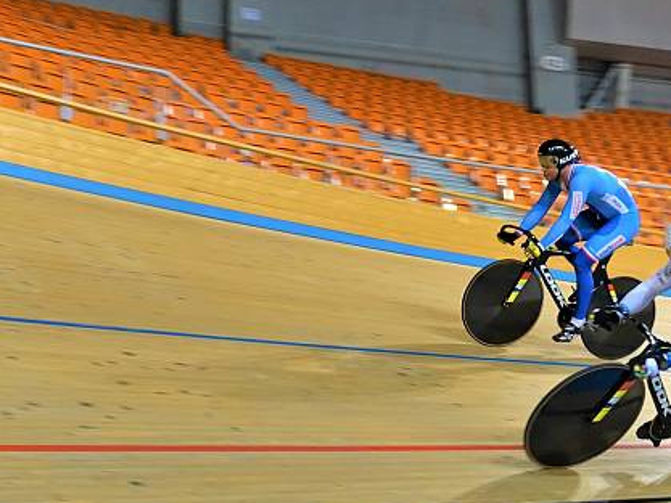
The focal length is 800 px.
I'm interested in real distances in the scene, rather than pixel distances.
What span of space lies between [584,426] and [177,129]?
453 centimetres

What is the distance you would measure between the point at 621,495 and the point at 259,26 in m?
10.6

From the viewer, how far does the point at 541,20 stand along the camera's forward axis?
13215 mm

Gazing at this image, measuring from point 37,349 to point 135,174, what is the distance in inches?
120

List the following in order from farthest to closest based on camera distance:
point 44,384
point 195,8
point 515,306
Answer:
point 195,8, point 515,306, point 44,384

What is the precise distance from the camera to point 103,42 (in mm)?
9638

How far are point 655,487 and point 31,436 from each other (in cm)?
207

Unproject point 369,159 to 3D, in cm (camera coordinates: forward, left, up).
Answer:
(745, -32, 85)

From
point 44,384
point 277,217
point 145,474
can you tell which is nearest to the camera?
point 145,474

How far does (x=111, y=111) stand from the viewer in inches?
245

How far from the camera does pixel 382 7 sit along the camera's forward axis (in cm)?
1285

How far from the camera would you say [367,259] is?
5.57m

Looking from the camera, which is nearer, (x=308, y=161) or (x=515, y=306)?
(x=515, y=306)

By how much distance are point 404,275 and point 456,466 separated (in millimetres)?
2781

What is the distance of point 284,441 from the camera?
2.65m

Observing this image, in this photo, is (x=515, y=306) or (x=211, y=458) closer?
(x=211, y=458)

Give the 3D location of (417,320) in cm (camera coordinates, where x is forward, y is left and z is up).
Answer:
(442, -46, -38)

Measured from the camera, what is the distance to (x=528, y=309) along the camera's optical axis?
13.5 feet

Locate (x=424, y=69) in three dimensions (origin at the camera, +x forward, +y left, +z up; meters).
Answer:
(13.06, -1.46, 2.99)

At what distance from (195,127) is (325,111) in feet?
12.2

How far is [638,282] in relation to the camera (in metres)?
4.17

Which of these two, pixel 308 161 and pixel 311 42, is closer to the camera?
pixel 308 161

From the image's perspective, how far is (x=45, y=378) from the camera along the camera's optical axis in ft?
9.04
